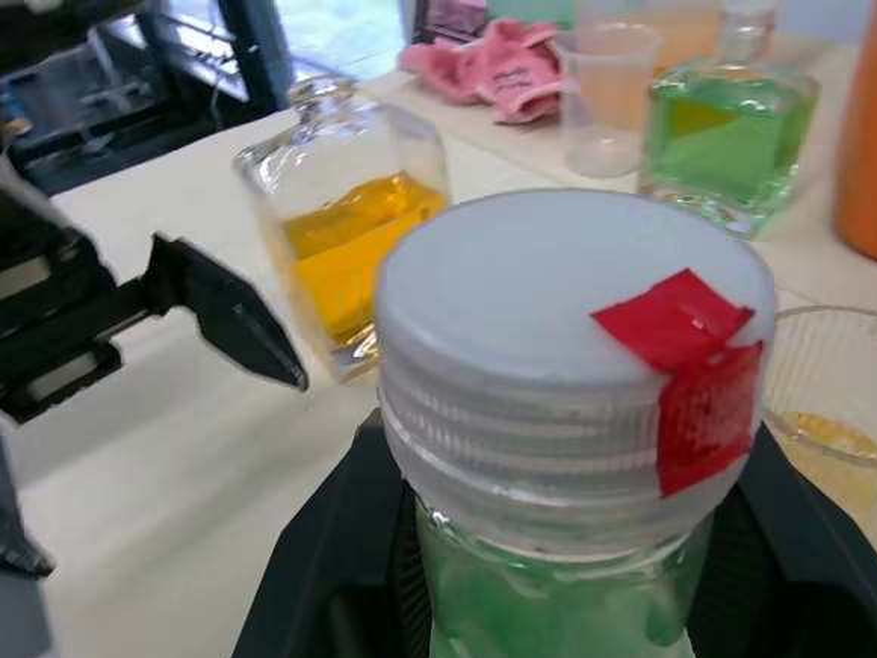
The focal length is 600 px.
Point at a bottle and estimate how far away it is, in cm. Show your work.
Location: (731, 112)
Edges: (650, 88), (806, 131)
Size in the image = √((806 − 650)² + (131 − 88)²) = 162 px
Actual size ≈ 10.0 cm
Depth = focal length × actual size ÷ size in the image = 600 × 10.0 ÷ 162 = 37.0 cm
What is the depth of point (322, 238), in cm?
27.3
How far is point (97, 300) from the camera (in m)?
0.177
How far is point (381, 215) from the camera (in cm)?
28.3
